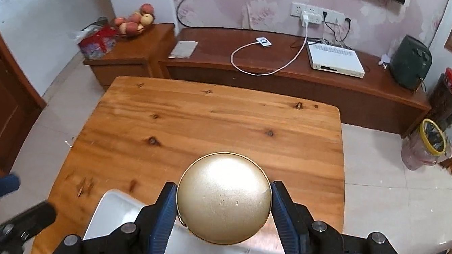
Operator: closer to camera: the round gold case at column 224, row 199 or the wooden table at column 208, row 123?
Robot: The round gold case is the nearer one.
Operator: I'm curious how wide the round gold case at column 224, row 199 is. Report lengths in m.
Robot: 0.051 metres wide.
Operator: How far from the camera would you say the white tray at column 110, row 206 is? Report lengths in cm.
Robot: Maybe 29.4 centimetres.
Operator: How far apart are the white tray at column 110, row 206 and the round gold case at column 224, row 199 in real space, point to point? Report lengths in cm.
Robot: Best guess: 28.3 centimetres.
